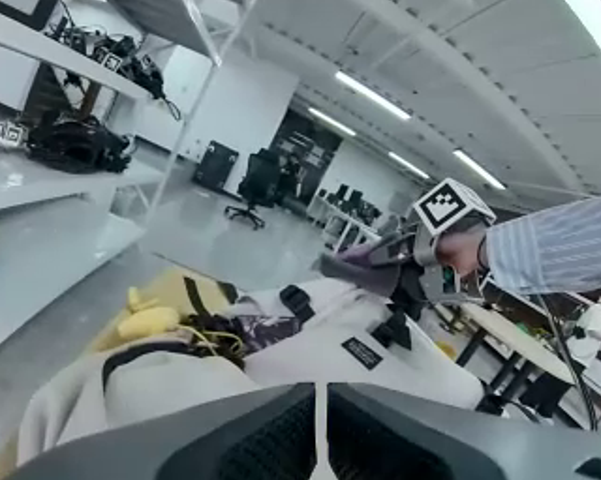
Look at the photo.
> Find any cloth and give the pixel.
(359, 259)
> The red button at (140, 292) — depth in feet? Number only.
red button not found
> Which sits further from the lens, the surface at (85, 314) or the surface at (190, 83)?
surface at (190, 83)
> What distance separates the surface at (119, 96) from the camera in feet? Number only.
5.6
